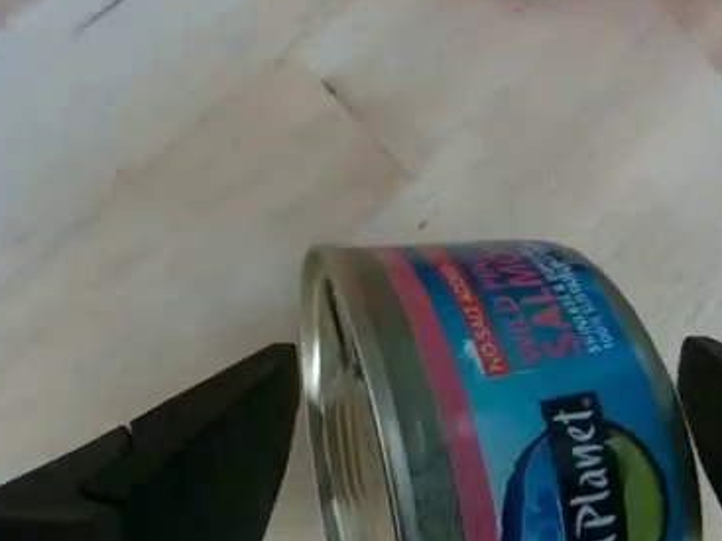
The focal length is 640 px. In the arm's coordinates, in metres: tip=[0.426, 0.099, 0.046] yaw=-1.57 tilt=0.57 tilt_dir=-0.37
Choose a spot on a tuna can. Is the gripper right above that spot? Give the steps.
Tuna can: pixel (504, 439)
Going straight down, the gripper lands at: (505, 373)
Gap right in the picture ≈ -0.009 m
Gap up in the picture ≈ -0.008 m
Picture right, in the arm's axes = (cos(yaw), sin(yaw)) = (cos(-1.57), sin(-1.57)) = (0.001, -1.000)
Picture up, in the arm's axes = (-sin(yaw), cos(yaw)) = (1.000, 0.001)
Move = gap right · picture right + gap up · picture up = -0.009 · (0.001, -1.000) + (-0.008) · (1.000, 0.001) = (-0.008, 0.009) m
Goal = tip + move = (0.426, 0.099) + (-0.008, 0.009) = (0.418, 0.108) m
Distance to move = √((-0.008)² + 0.009²) = 0.012 m
Lined up (within 0.02 m)? 0.012 < 0.02, so yes
